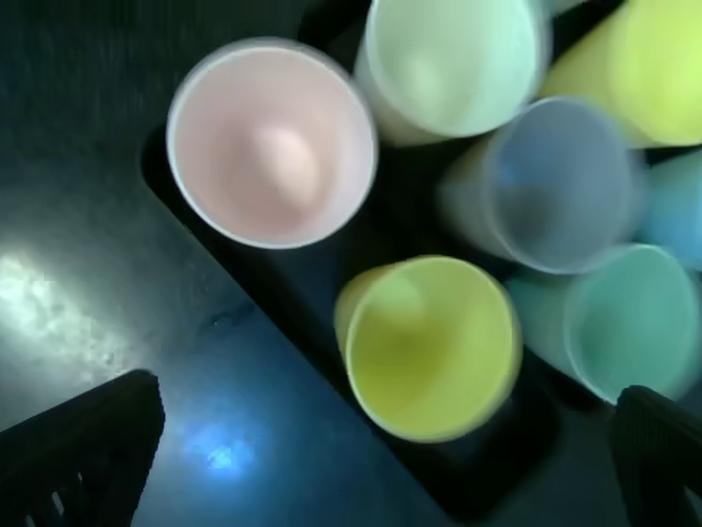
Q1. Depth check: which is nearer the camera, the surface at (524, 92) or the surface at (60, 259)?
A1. the surface at (524, 92)

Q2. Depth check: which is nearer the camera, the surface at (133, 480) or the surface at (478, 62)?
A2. the surface at (133, 480)

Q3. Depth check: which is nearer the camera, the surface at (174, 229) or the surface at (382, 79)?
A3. the surface at (382, 79)

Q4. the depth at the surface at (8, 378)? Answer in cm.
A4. 24.4 cm

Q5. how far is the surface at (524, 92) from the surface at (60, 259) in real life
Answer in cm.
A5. 24.6 cm

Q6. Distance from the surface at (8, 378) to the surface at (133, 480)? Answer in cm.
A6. 20.6 cm

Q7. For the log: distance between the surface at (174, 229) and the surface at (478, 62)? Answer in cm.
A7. 17.9 cm

